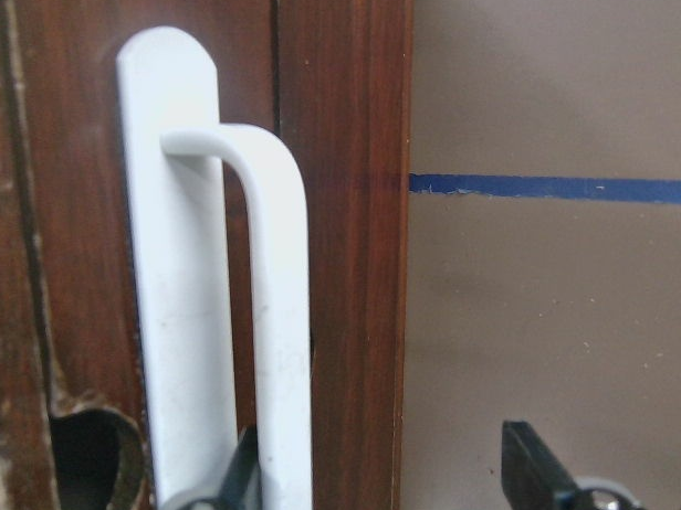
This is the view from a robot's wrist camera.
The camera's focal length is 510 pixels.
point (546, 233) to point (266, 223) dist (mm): 167
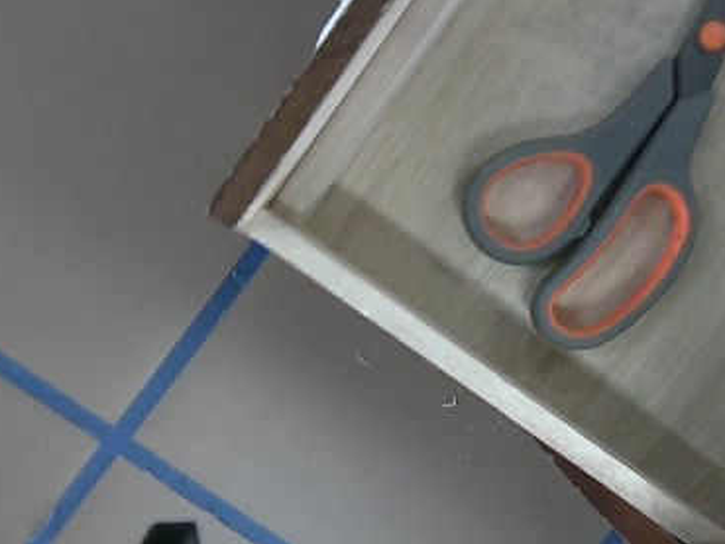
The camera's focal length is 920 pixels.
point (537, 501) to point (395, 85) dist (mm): 242
